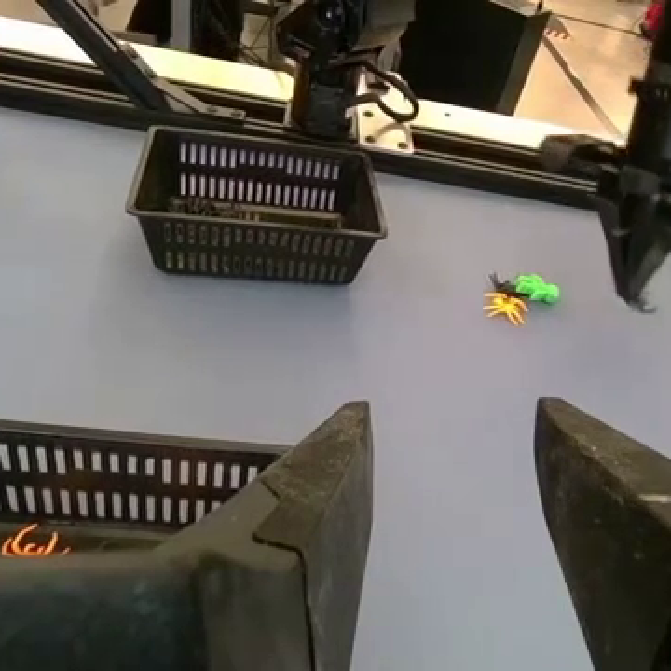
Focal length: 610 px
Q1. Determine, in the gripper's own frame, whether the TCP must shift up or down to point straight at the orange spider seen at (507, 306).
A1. down

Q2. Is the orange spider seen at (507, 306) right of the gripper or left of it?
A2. right

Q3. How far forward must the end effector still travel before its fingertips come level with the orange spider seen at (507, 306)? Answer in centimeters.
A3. approximately 32.5 centimeters

